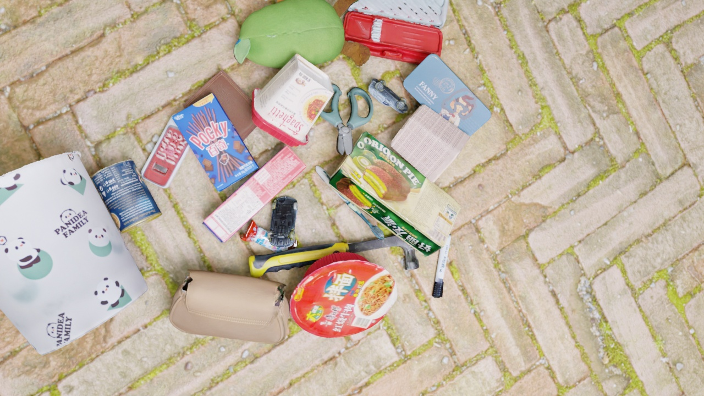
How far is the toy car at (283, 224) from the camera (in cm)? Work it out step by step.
Edges: (284, 196), (281, 247)
Actual size ≈ 9.5 cm
Size in the image = √((284 − 281)² + (247 − 196)²) = 51 px
Focal length ≈ 500 px
Depth = focal length × actual size / size in the image = 500 × 9.5 / 51 = 93.1 cm
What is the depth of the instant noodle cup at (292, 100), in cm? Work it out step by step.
Edges: (312, 63), (270, 134)
Actual size ≈ 14.5 cm
Size in the image = √((312 − 270)² + (134 − 63)²) = 82 px
Depth = focal length × actual size / size in the image = 500 × 14.5 / 82 = 88.4 cm
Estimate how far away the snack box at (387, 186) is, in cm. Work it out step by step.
Edges: (346, 158), (449, 235)
Actual size ≈ 24.2 cm
Size in the image = √((449 − 346)² + (235 − 158)²) = 129 px
Depth = focal length × actual size / size in the image = 500 × 24.2 / 129 = 93.8 cm
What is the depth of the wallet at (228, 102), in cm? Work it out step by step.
Edges: (202, 86), (248, 135)
Actual size ≈ 12.5 cm
Size in the image = √((248 − 202)² + (135 − 86)²) = 67 px
Depth = focal length × actual size / size in the image = 500 × 12.5 / 67 = 93.3 cm
